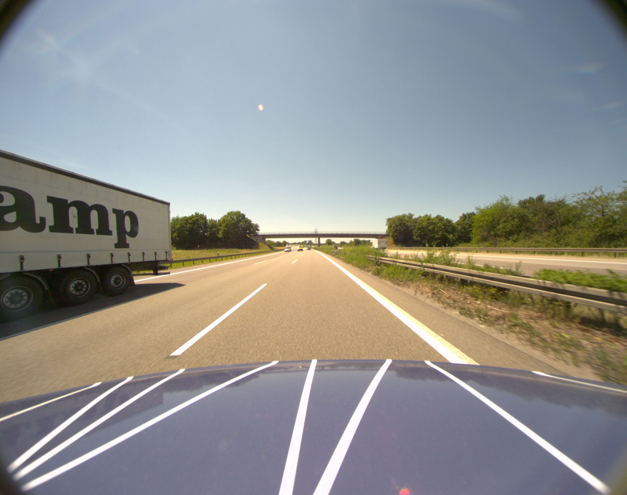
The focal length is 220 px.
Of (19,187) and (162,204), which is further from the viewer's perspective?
(162,204)

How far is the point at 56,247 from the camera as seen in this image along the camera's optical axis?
20.2 feet

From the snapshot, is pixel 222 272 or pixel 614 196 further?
pixel 614 196

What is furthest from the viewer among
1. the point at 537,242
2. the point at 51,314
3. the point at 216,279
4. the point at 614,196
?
the point at 537,242

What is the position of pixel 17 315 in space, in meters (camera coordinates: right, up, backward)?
(-7.14, -1.56, -5.28)

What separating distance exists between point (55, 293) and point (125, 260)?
2.33 m

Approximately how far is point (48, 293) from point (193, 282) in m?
5.47

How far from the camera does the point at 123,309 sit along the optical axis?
21.7 feet

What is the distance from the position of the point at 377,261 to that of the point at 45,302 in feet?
47.3

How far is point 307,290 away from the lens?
846 cm

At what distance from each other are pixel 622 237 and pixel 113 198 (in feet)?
143

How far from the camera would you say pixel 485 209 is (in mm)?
45992

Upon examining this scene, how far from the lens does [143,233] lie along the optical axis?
937cm

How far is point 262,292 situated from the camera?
8.37 metres

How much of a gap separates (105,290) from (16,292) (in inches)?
91.7

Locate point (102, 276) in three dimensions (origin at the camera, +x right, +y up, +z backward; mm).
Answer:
(-7302, -928, -7582)

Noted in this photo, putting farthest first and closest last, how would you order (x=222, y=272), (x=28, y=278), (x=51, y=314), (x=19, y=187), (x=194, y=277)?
(x=222, y=272) → (x=194, y=277) → (x=51, y=314) → (x=28, y=278) → (x=19, y=187)

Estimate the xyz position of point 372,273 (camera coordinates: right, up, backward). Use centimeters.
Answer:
(323, -132, -1227)

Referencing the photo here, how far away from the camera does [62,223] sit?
6289 millimetres

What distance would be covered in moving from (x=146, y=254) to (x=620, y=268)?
24009mm

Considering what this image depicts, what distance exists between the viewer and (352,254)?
23679 millimetres

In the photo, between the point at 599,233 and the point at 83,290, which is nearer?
the point at 83,290

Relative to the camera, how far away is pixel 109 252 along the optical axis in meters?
7.69
